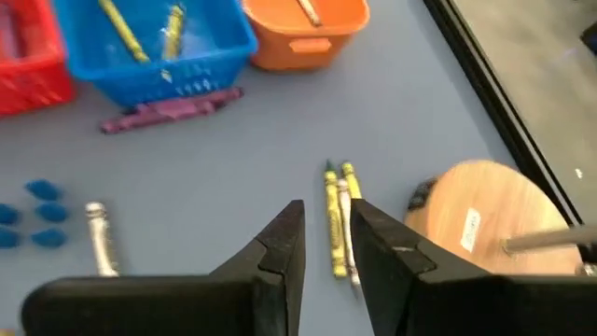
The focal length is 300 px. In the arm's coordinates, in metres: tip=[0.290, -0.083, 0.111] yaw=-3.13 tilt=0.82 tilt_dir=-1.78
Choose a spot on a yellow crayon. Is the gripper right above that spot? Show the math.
Yellow crayon: at (125, 33)
Spot straight below the gripper: (275, 263)
Offset right in the picture ≈ -0.131 m
Offset up in the picture ≈ 0.169 m
Picture right, in the arm's axes = (cos(yaw), sin(yaw)) = (cos(-3.13), sin(-3.13)) = (-1.000, -0.012)
Picture up, in the arm's axes = (-sin(yaw), cos(yaw)) = (0.012, -1.000)
Move = offset right * picture right + offset up * picture up = -0.131 * (-1.000, -0.012) + 0.169 * (0.012, -1.000) = (0.133, -0.167) m
Goal = tip + move = (0.290, -0.083) + (0.133, -0.167) = (0.423, -0.250) m
Length of the move = sqrt(0.133^2 + (-0.167)^2) = 0.213 m
Lined up (within 0.02 m)? 0.213 >= 0.02, so no
